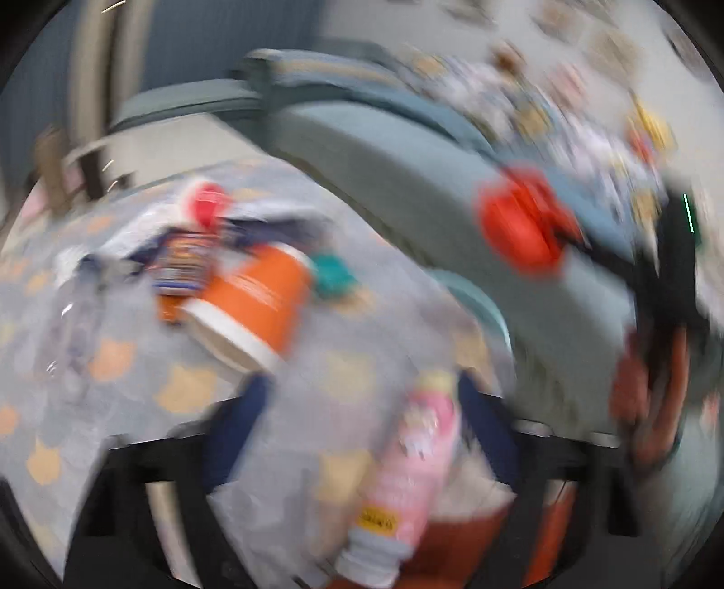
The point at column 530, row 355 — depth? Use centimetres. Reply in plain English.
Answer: The point at column 530, row 355 appears at a camera distance of 60.1 cm.
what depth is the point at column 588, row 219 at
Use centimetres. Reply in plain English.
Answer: Looking through the camera, the point at column 588, row 219 is about 64.1 cm away.
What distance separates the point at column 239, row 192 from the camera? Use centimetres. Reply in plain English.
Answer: Looking through the camera, the point at column 239, row 192 is about 39.6 cm away.
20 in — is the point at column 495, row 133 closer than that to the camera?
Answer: No.
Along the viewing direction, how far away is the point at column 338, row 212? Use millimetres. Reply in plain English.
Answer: The camera is separated from the point at column 338, row 212 by 407 mm.
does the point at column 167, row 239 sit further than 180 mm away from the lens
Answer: Yes.
